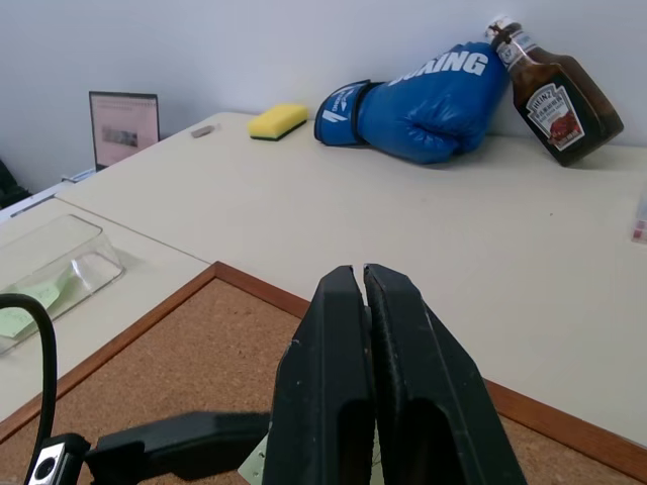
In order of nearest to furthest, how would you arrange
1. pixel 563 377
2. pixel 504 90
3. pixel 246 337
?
pixel 563 377, pixel 246 337, pixel 504 90

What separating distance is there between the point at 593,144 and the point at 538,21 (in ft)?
0.511

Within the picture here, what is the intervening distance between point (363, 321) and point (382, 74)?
23.78 inches

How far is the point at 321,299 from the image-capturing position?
0.076 meters

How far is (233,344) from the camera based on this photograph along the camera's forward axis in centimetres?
31.3

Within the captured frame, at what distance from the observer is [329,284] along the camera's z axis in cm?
8.2

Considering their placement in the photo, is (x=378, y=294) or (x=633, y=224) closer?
(x=378, y=294)

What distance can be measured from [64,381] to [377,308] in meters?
0.327

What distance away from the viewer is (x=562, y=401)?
9.19 inches

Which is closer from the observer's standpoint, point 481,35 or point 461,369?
point 461,369

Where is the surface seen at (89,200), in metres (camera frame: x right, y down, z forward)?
(-0.372, -0.070, 0.639)

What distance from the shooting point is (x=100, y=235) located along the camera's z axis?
414 millimetres

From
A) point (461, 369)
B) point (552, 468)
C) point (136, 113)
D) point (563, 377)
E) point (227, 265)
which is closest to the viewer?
point (461, 369)

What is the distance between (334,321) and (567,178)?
457 millimetres

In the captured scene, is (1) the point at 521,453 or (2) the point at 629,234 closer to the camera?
(1) the point at 521,453

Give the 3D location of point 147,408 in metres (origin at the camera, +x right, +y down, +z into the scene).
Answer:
(-0.120, 0.116, 0.277)

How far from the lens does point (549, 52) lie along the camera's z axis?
1.480ft

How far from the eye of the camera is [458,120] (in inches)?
17.73

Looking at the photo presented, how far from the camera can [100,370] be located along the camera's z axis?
31.5 cm

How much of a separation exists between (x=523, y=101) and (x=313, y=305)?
19.06 inches

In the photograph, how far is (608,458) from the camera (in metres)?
0.201

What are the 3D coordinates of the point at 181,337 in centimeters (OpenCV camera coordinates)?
(-11.4, 7.8, 32.9)

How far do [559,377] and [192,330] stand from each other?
0.271 metres
